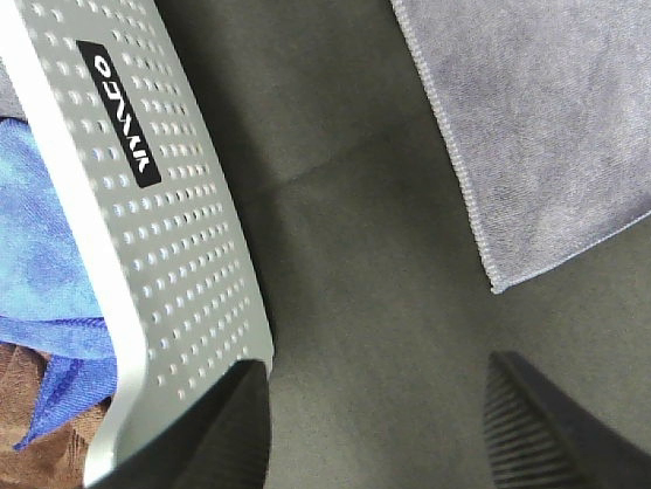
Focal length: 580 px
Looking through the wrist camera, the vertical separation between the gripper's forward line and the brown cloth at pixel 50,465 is 13.6 centimeters down.
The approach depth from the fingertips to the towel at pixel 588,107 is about 21.0 centimeters.
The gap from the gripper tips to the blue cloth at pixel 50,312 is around 25.0 centimeters.
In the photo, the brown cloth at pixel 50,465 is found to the left of the gripper.
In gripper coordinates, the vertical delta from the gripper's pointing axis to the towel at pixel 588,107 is 3.2 centimeters up.
